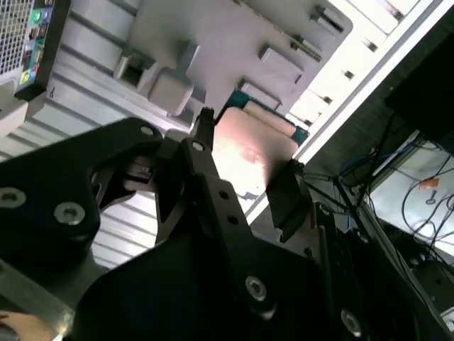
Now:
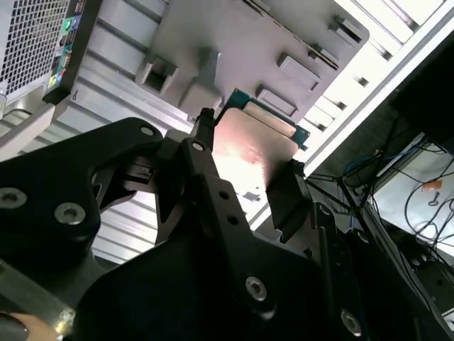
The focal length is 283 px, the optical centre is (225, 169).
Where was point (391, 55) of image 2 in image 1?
[376, 47]
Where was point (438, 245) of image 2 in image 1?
[436, 244]
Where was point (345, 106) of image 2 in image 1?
[331, 100]
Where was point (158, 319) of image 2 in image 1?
on the gripper
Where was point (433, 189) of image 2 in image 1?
[430, 187]
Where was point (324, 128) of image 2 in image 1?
[310, 123]
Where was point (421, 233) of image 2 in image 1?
[419, 232]
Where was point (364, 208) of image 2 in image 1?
[361, 207]
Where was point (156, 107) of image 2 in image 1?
[136, 104]
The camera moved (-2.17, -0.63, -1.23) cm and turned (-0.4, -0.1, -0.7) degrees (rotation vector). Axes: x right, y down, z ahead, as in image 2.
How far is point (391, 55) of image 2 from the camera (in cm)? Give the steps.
Match in image 1: (376, 47)
Lens distortion: small
With the camera's turn undone = (376, 47) rotated by (0.4, 0.1, 0.7) degrees = (379, 46)
Disparity in x = 379 - 391 = -12 px
Pixels from centre = 379 - 225 = 154 px
Depth = (focal length × move right - pixels from centre × move ahead) / disparity = (283 × (-2.17) - 154 × (-1.23)) / (-12) = (-614.11 - (-189.42)) / (-12) = -424.69 / (-12) = 35.4 cm
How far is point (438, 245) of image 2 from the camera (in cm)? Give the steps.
Match in image 1: (436, 244)
Lens distortion: small
With the camera's turn undone = (436, 244) rotated by (0.4, 0.1, 0.7) degrees = (435, 245)
Disparity in x = 435 - 438 = -3 px, too small to triangulate
Depth by eye ≈ 163.9 cm
